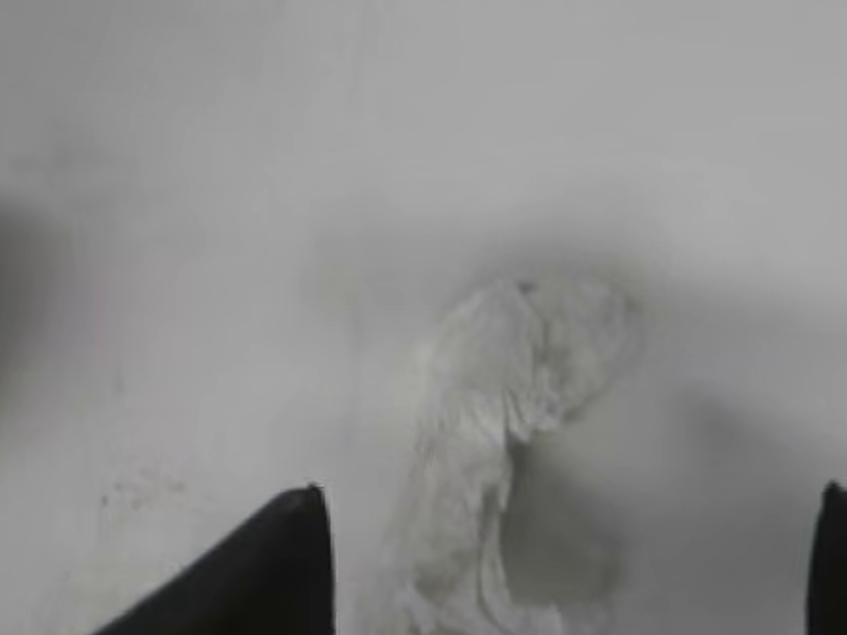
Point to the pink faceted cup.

I can't spot any pink faceted cup.

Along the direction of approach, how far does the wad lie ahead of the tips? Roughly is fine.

0.09 m

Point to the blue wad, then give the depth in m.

I can't answer that: there isn't a blue wad in the photo.

